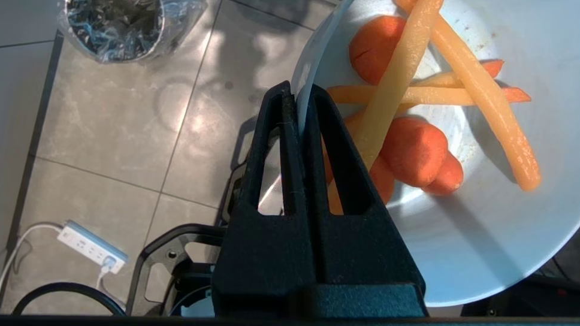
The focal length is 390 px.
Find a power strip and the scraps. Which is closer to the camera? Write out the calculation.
Power strip: pixel (91, 250), depth ≈ 115.3 cm
Scraps: pixel (417, 93), depth ≈ 15.2 cm
Depths: 15.2 < 115.3
Closer to the camera: scraps
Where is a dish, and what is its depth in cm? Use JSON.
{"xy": [556, 3], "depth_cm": 13.8}
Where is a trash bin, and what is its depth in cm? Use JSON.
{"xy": [114, 12], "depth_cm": 80.1}
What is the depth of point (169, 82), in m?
1.086
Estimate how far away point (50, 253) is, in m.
1.181
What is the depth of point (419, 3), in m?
0.139
